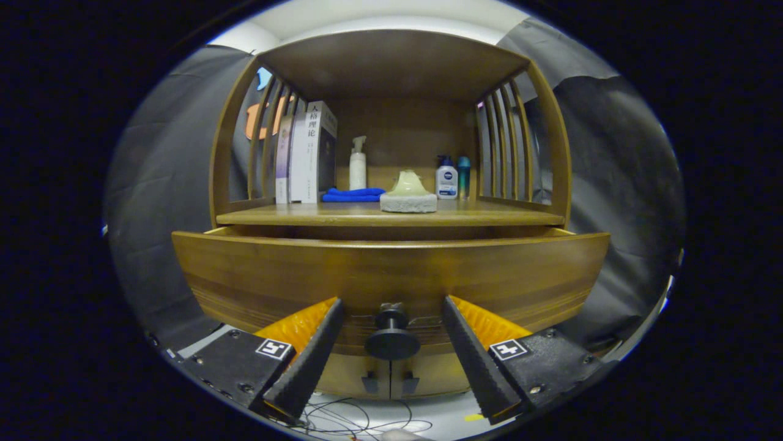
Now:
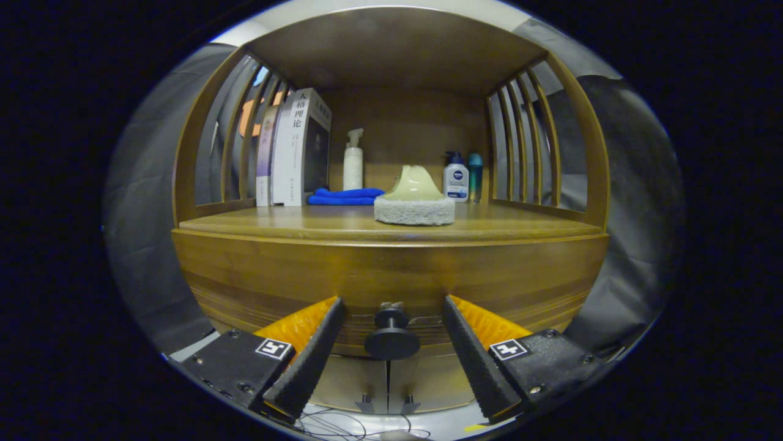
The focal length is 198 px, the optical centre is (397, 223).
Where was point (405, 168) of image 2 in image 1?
[401, 172]
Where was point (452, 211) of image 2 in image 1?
[434, 203]
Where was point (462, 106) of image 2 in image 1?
[452, 114]
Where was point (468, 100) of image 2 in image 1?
[459, 108]
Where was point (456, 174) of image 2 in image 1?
[446, 175]
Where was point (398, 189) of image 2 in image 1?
[396, 188]
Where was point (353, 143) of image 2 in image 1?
[358, 149]
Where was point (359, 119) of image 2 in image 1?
[362, 127]
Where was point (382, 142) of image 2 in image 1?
[382, 147]
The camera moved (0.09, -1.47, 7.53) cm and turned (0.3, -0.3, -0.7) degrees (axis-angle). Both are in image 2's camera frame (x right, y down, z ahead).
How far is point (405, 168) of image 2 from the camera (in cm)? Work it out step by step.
Same point in image 1: (401, 172)
Lens distortion: too large to triangulate
Depth ≈ 17.5 cm
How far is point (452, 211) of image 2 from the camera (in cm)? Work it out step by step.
Same point in image 1: (434, 203)
Lens distortion: small
With the camera's turn undone = (434, 203) rotated by (-0.3, 0.3, 0.7) degrees = (435, 204)
Disparity in x = 435 − 452 = -17 px
Pixels from centre = 435 − 397 = 38 px
Depth = (focal length × move right − pixels from centre × move ahead) ÷ disparity = (198 × 0.09 − 38 × 7.53) ÷ (-17) = (17.82 − 286.14) ÷ (-17) = -268.32 ÷ (-17) = 15.8 cm
